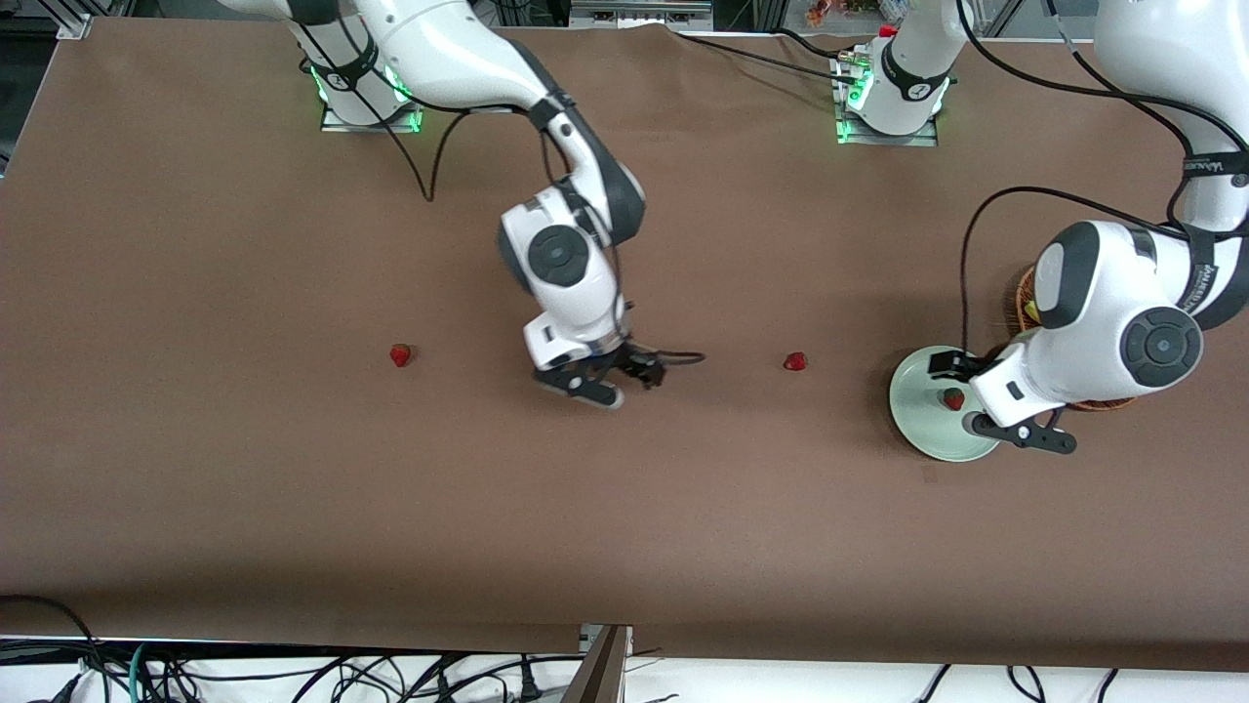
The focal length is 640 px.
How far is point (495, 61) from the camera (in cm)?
68.2
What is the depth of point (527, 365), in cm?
110.0
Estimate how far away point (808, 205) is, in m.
1.200
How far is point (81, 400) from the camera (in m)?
1.082
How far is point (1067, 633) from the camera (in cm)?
96.7
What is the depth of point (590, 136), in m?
0.729
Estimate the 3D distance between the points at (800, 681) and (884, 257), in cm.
73.3
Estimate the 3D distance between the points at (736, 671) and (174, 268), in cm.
119.0
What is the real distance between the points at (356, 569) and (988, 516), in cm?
100.6
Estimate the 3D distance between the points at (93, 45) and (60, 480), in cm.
91.0
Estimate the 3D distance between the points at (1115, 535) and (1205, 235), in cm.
62.4
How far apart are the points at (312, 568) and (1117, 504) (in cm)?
128.7
